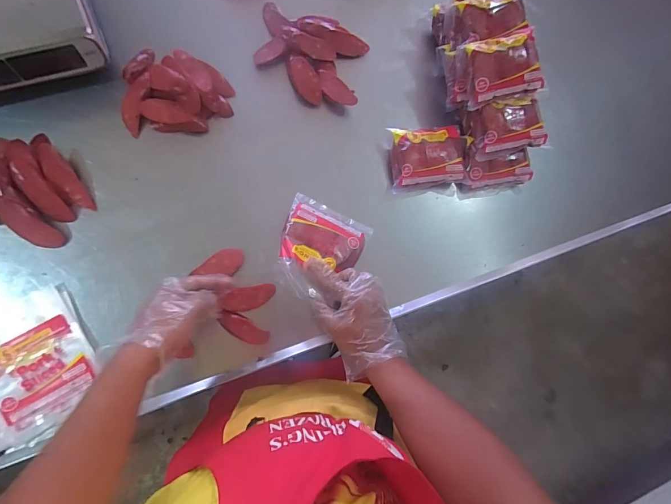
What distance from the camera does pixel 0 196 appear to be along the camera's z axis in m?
0.546

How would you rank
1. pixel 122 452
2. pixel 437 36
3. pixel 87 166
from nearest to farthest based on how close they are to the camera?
pixel 122 452 → pixel 87 166 → pixel 437 36

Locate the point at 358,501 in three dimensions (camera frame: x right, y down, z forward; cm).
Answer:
(1.8, 20.1, 28.7)

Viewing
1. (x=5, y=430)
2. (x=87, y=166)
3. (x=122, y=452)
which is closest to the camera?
(x=122, y=452)

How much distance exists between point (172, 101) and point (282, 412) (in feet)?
1.752

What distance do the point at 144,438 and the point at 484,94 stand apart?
137.1 centimetres

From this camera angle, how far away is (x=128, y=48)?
62.4 centimetres

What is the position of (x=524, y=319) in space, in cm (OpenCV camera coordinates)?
(82.5, 29.3, 154.9)

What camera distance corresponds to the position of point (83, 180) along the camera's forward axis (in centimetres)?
59.6

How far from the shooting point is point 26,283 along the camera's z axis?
0.550m

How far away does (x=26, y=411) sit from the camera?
0.526m

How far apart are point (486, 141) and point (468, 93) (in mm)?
92

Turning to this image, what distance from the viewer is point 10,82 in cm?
56.3

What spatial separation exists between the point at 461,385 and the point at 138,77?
4.712 ft

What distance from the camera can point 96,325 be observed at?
560 millimetres

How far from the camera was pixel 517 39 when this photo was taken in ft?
2.015

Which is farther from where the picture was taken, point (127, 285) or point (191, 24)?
point (191, 24)

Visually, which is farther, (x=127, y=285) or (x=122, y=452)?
(x=127, y=285)

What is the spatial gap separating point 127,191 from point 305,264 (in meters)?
0.330

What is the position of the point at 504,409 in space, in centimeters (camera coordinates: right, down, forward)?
(67.7, 63.3, 142.2)

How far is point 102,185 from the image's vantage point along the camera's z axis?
1.978 ft

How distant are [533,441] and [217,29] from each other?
1.701 meters
